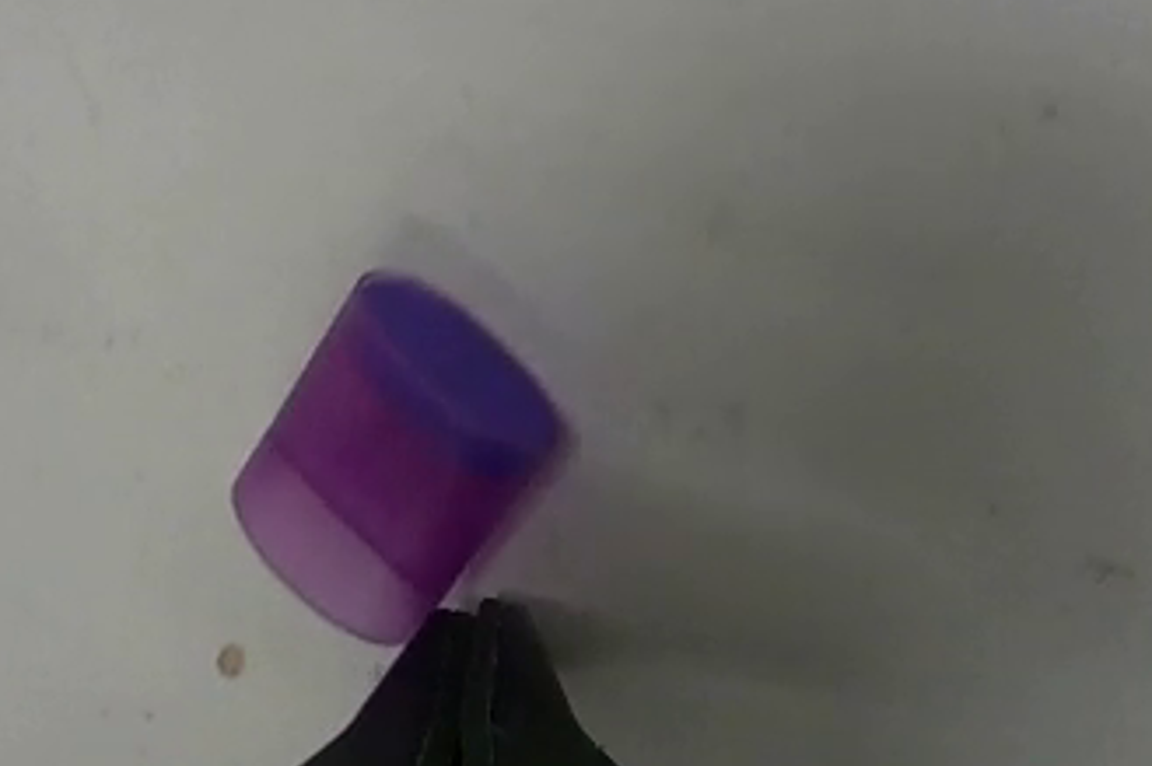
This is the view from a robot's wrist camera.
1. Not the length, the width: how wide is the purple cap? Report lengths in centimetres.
Best guess: 2.6 centimetres.
